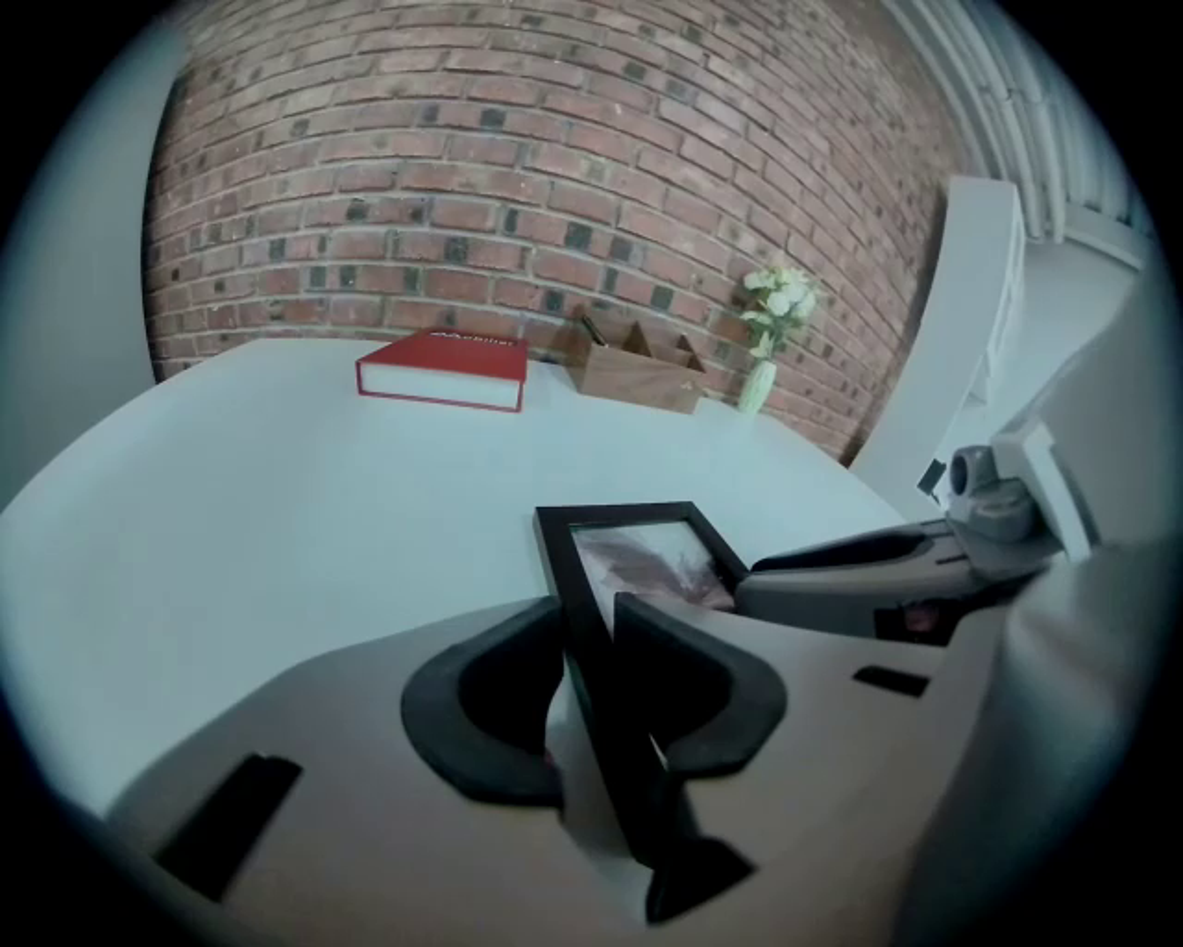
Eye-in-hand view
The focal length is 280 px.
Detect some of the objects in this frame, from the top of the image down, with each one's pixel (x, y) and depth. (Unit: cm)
red book: [453, 367]; 25.1 cm
wooden desk organizer: [633, 367]; 36.4 cm
white flower vase: [758, 385]; 53.0 cm

